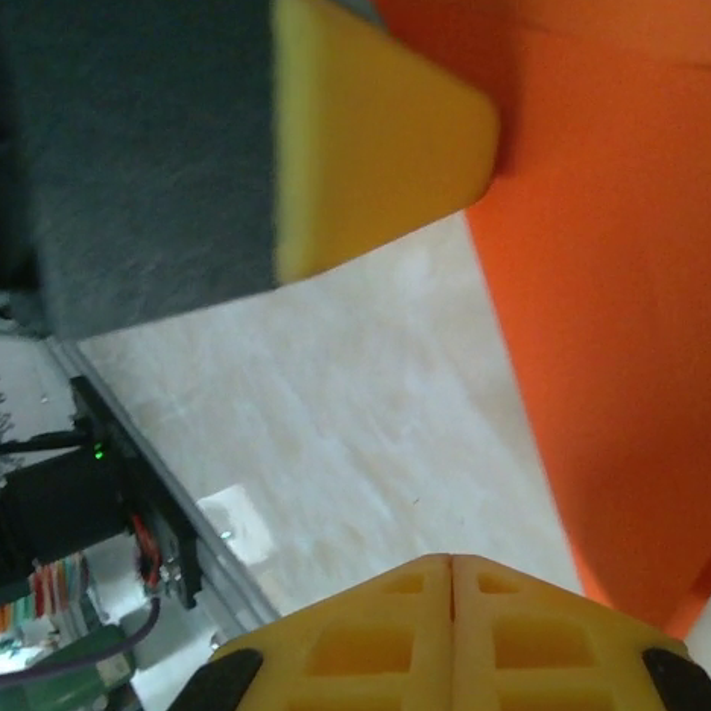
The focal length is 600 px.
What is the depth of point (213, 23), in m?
0.065
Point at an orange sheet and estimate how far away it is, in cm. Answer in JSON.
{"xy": [696, 236], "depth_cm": 8.0}
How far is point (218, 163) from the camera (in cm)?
7.2
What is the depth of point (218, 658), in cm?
6.3
